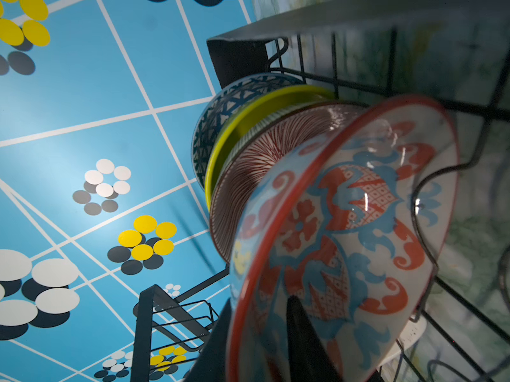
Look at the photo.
How far is the blue-and-white patterned bowl at (218,109) from where the fingertips are?
10.9 centimetres

